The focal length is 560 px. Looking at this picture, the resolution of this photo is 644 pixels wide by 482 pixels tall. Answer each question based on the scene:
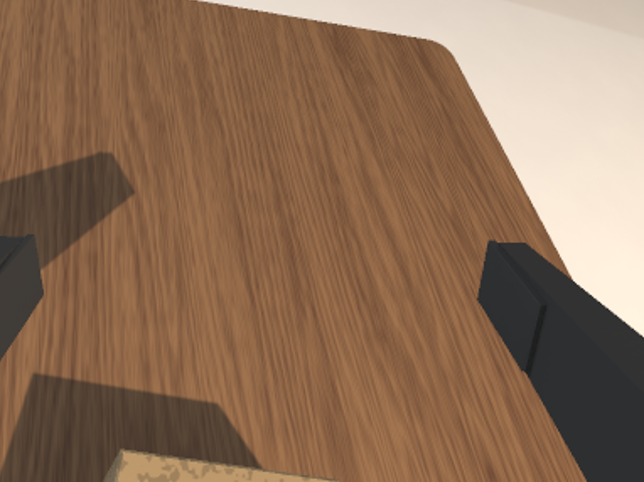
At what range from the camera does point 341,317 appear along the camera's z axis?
26.2 centimetres

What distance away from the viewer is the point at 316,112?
33.0 centimetres

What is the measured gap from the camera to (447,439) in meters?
0.25

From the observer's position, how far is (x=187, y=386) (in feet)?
0.71

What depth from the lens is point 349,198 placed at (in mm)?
304

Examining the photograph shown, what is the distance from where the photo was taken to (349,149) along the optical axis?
32.4cm

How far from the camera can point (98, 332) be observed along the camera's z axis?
21.2 cm

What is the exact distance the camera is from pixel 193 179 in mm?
267

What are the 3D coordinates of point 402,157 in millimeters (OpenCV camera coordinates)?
(48, -51, 339)

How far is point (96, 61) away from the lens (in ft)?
0.92

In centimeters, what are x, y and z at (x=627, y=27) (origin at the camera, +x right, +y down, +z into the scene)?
(31.6, -22.3, 59.1)
